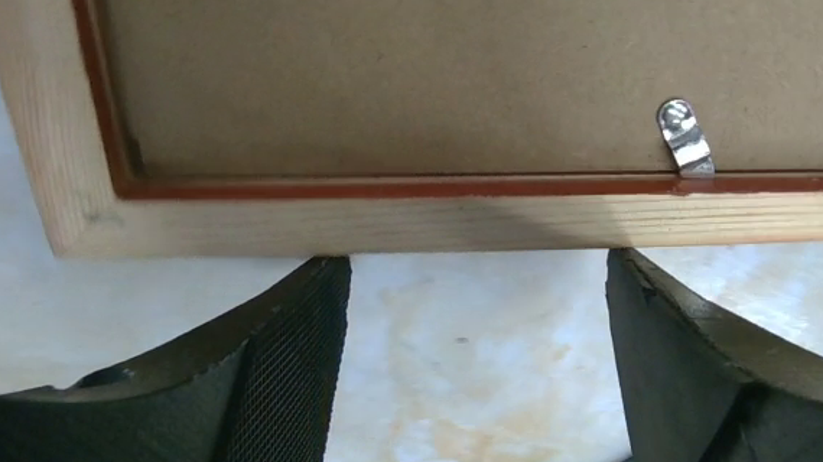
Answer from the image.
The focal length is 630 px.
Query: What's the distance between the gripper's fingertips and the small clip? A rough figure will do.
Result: About 57mm from the small clip.
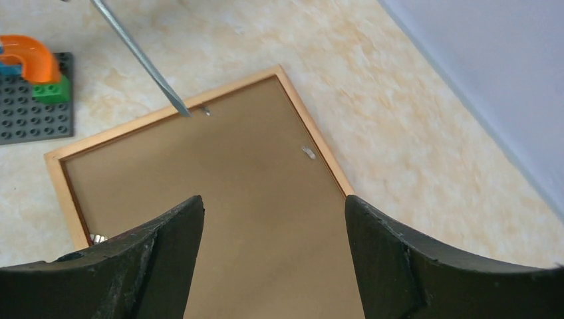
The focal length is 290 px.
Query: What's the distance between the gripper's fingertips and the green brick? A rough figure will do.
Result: About 378mm from the green brick.
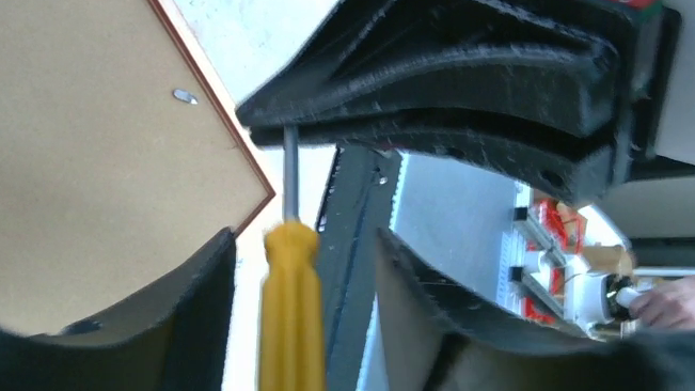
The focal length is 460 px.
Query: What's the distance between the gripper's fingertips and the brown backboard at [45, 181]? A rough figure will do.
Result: About 227mm from the brown backboard.
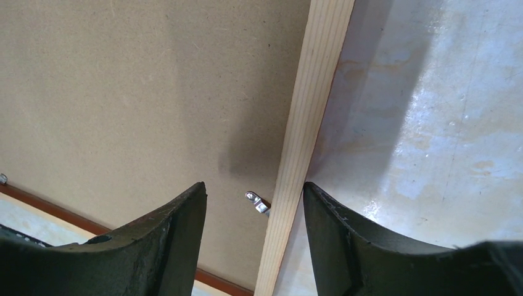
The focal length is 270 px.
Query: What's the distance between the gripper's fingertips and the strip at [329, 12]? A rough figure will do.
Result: About 93mm from the strip at [329, 12].
